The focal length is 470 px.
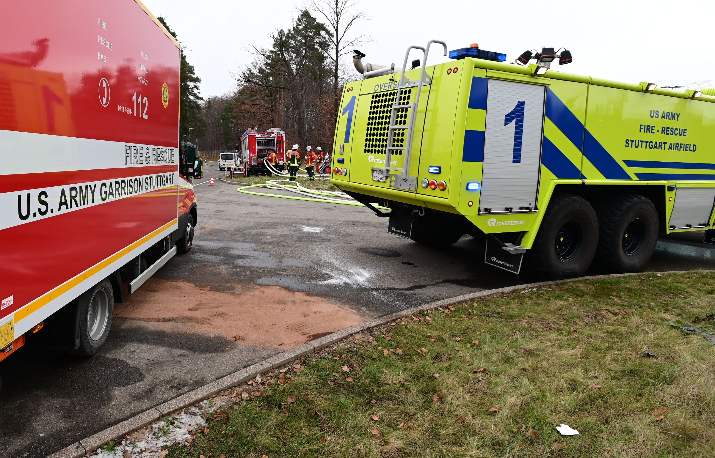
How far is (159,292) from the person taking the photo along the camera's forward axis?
605 centimetres

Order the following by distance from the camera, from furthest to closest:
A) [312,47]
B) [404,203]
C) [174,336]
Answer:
[312,47] → [404,203] → [174,336]

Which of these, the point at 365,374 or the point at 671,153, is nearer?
the point at 365,374

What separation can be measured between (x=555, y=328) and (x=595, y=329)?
1.33 feet

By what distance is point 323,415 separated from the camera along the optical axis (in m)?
3.28

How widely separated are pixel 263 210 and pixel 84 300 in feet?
34.6

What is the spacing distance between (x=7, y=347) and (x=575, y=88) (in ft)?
22.5

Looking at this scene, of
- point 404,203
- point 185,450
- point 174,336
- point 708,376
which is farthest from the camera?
point 404,203

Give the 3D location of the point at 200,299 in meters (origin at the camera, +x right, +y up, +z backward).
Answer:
(-1.94, -0.87, -5.82)

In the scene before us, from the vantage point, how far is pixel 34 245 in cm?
289

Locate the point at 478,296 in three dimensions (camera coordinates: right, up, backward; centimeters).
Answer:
(155, -86, -605)

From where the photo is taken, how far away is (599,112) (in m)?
6.79

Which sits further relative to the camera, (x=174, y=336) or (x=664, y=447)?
(x=174, y=336)

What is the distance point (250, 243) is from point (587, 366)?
6743 mm

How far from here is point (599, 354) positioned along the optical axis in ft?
14.0

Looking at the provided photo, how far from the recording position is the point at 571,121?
6551mm

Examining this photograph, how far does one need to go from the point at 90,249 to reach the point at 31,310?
0.89m

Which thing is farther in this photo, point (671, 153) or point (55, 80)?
point (671, 153)

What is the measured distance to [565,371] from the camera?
3926mm

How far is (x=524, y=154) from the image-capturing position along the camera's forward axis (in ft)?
20.4

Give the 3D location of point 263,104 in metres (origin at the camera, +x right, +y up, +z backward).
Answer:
(-11.34, 15.01, -56.84)

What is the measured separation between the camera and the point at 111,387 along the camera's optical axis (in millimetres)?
3664

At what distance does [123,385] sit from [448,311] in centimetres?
341
